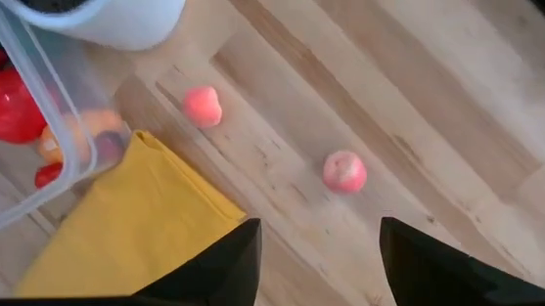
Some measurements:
<question>Using column numbers that increase to the right, is the column of the red pepper @ (9,117) the bigger number compared with the round pink toy fruit @ (343,166)?</question>
<answer>No</answer>
<question>Sweeping the red pepper @ (9,117) away from the round pink toy fruit @ (343,166) means moving it which way in the image, left or right?</question>
<answer>Left</answer>
<question>After rotating the image 180 degrees, would the round pink toy fruit @ (343,166) be shown lower than the red pepper @ (9,117)?</question>
<answer>No</answer>
